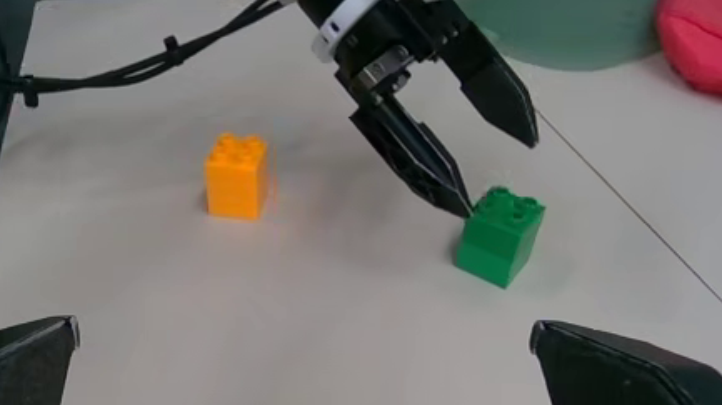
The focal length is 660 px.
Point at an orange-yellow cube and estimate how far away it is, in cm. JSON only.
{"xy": [237, 174], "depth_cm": 36.9}
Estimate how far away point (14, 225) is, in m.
0.401
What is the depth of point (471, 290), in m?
0.347
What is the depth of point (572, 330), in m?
0.091
